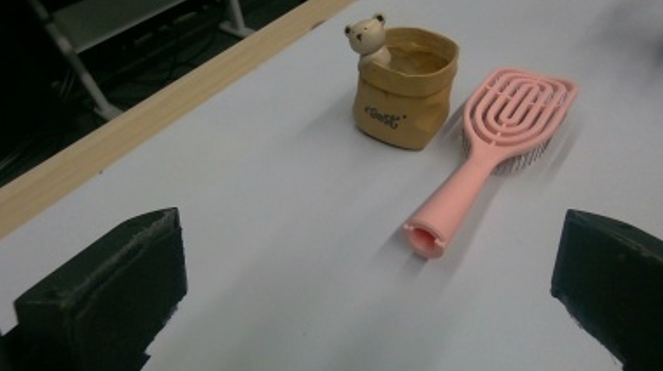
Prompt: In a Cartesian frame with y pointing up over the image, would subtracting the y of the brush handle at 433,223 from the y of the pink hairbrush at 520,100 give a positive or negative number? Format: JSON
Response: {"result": "positive"}

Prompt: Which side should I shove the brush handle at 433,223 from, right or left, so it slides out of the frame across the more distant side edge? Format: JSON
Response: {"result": "right"}

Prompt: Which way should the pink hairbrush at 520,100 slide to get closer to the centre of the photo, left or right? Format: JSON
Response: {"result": "left"}

